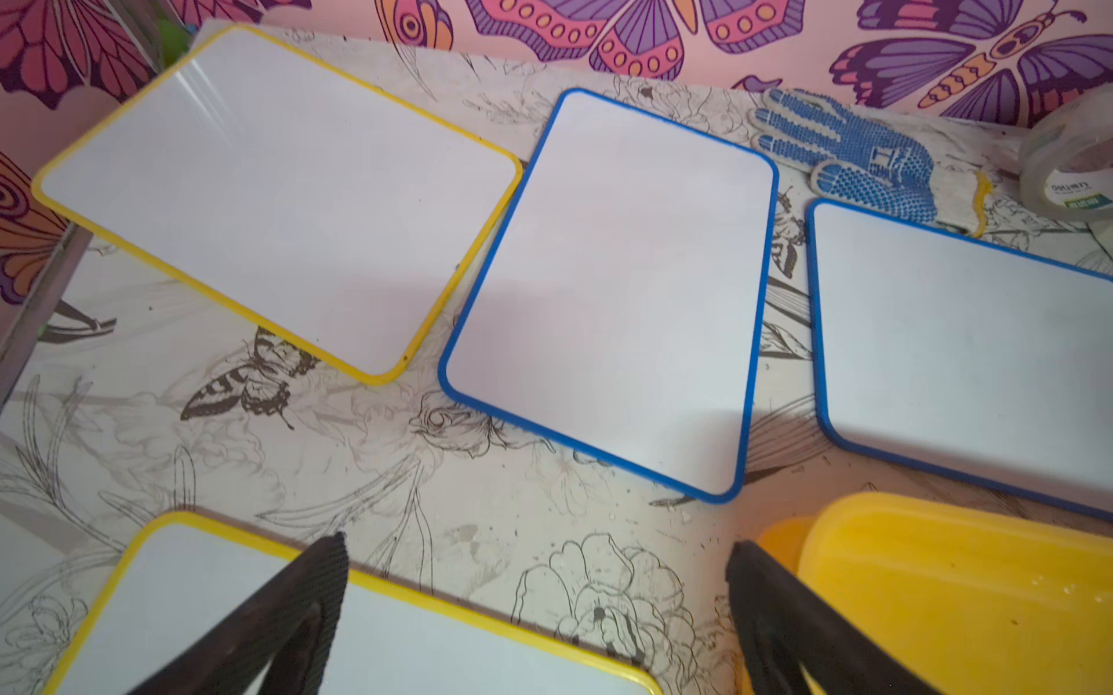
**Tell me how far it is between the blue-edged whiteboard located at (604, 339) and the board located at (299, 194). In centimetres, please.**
about 25.1 cm

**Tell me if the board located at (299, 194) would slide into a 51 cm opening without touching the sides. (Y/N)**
Y

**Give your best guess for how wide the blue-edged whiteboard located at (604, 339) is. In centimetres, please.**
about 21.2 cm

